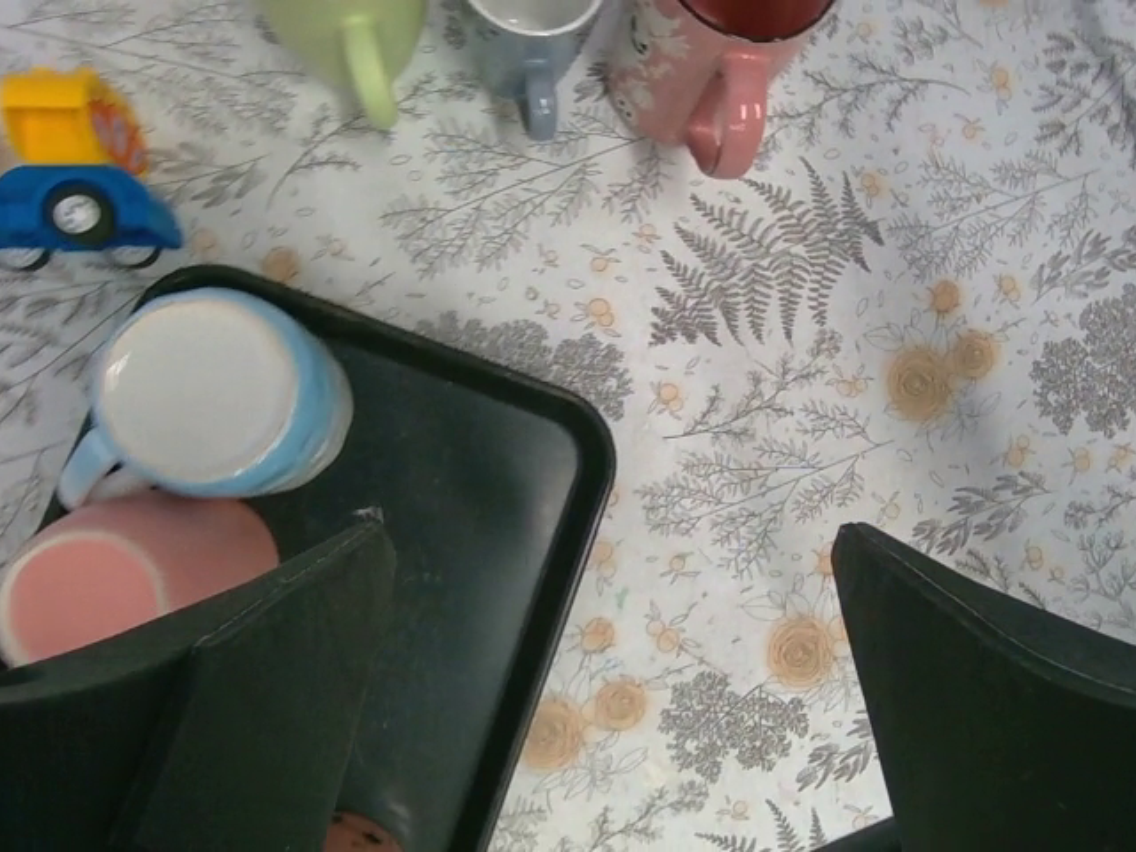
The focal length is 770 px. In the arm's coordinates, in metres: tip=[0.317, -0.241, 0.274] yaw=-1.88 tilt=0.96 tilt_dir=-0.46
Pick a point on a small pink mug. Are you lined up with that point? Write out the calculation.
Small pink mug: pixel (146, 551)
Going straight down, the gripper lands at: (518, 505)
Error right in the picture ~ -0.141 m
Error up in the picture ~ -0.015 m
Picture right, in the arm's axes = (cos(yaw), sin(yaw)) = (cos(-1.88), sin(-1.88)) = (-0.304, -0.953)
Picture up, in the arm's axes = (-sin(yaw), cos(yaw)) = (0.953, -0.304)
Move = error right * picture right + error up * picture up = -0.141 * (-0.304, -0.953) + (-0.015) * (0.953, -0.304) = (0.029, 0.139) m
New position = tip + move = (0.317, -0.241) + (0.029, 0.139) = (0.346, -0.102) m
Distance to move = sqrt(0.029**2 + 0.139**2) = 0.142 m
Lined up (within 0.02 m)? 0.142 >= 0.02, so no
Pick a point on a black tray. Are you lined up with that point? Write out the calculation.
Black tray: pixel (476, 460)
Going straight down, the gripper lands at: (518, 505)
Error right in the picture ~ -0.022 m
Error up in the picture ~ 0.023 m
Picture right, in the arm's axes = (cos(yaw), sin(yaw)) = (cos(-1.88), sin(-1.88)) = (-0.304, -0.953)
Picture up, in the arm's axes = (-sin(yaw), cos(yaw)) = (0.953, -0.304)
Move = error right * picture right + error up * picture up = -0.022 * (-0.304, -0.953) + 0.023 * (0.953, -0.304) = (0.029, 0.014) m
New position = tip + move = (0.317, -0.241) + (0.029, 0.014) = (0.346, -0.227) m
Distance to move = sqrt(0.029**2 + 0.014**2) = 0.032 m
Lined up (within 0.02 m)? 0.032 >= 0.02, so no
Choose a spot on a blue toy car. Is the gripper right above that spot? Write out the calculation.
Blue toy car: pixel (57, 208)
Going straight down, the gripper lands at: (518, 505)
Error right in the picture ~ -0.197 m
Error up in the picture ~ 0.125 m
Picture right, in the arm's axes = (cos(yaw), sin(yaw)) = (cos(-1.88), sin(-1.88)) = (-0.304, -0.953)
Picture up, in the arm's axes = (-sin(yaw), cos(yaw)) = (0.953, -0.304)
Move = error right * picture right + error up * picture up = -0.197 * (-0.304, -0.953) + 0.125 * (0.953, -0.304) = (0.179, 0.150) m
New position = tip + move = (0.317, -0.241) + (0.179, 0.150) = (0.496, -0.091) m
Distance to move = sqrt(0.179**2 + 0.150**2) = 0.234 m
Lined up (within 0.02 m)? 0.234 >= 0.02, so no
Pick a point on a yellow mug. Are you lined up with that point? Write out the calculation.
Yellow mug: pixel (366, 43)
Going straight down, the gripper lands at: (518, 505)
Error right in the picture ~ -0.072 m
Error up in the picture ~ 0.192 m
Picture right, in the arm's axes = (cos(yaw), sin(yaw)) = (cos(-1.88), sin(-1.88)) = (-0.304, -0.953)
Picture up, in the arm's axes = (-sin(yaw), cos(yaw)) = (0.953, -0.304)
Move = error right * picture right + error up * picture up = -0.072 * (-0.304, -0.953) + 0.192 * (0.953, -0.304) = (0.205, 0.010) m
New position = tip + move = (0.317, -0.241) + (0.205, 0.010) = (0.522, -0.231) m
Distance to move = sqrt(0.205**2 + 0.010**2) = 0.205 m
Lined up (within 0.02 m)? 0.205 >= 0.02, so no
